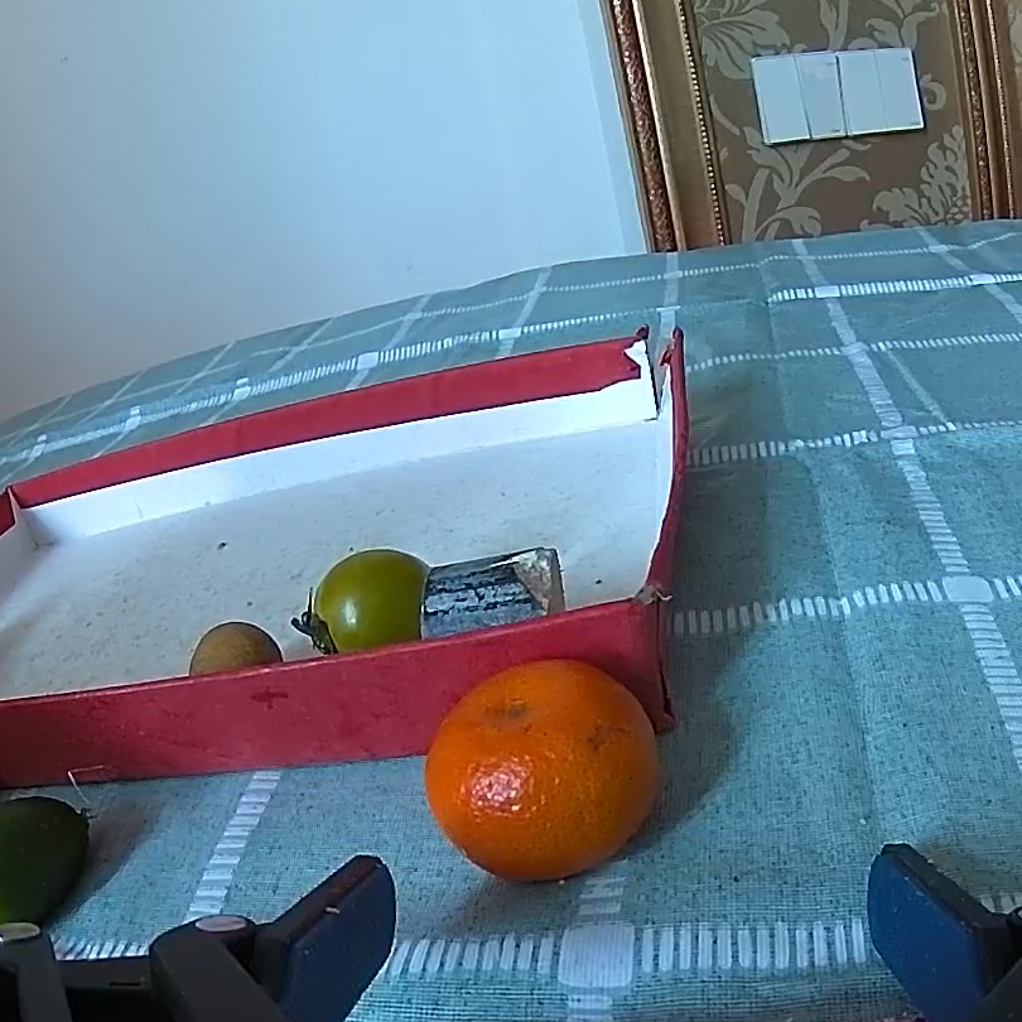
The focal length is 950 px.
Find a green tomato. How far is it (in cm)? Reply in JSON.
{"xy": [372, 594], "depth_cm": 23.3}
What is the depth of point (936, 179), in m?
0.858
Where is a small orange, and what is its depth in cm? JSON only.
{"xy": [540, 771], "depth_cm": 16.7}
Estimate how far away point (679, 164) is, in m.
0.802
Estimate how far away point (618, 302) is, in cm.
54.9
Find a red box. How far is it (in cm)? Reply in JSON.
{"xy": [91, 572], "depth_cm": 34.9}
